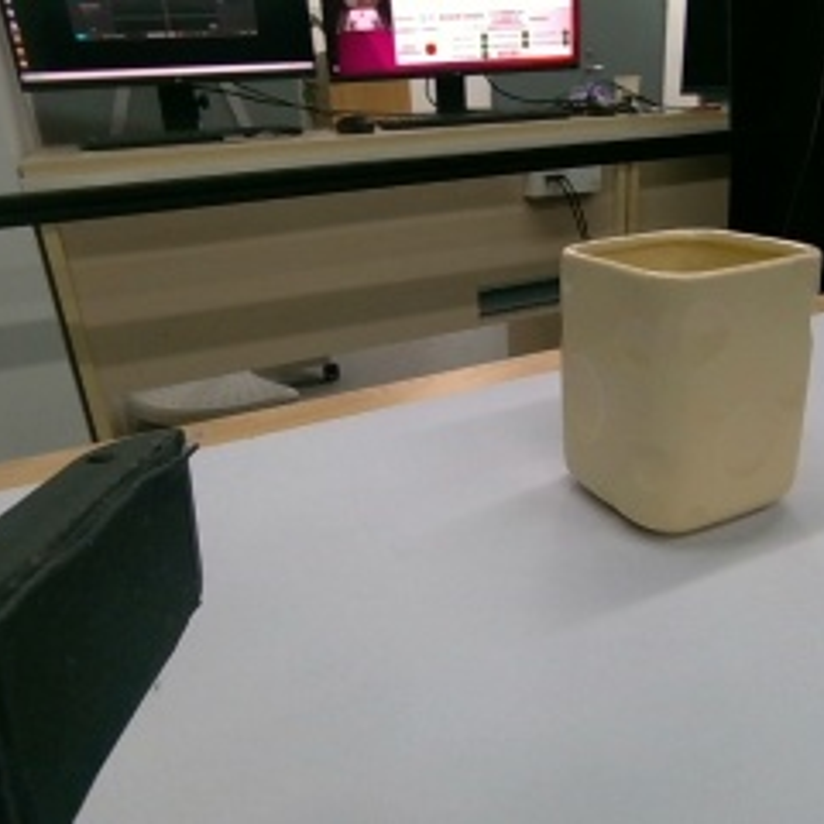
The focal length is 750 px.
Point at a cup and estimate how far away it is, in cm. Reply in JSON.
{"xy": [688, 300], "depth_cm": 26.0}
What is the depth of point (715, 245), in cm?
33.2
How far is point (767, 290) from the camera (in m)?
0.271
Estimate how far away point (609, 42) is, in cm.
262.7
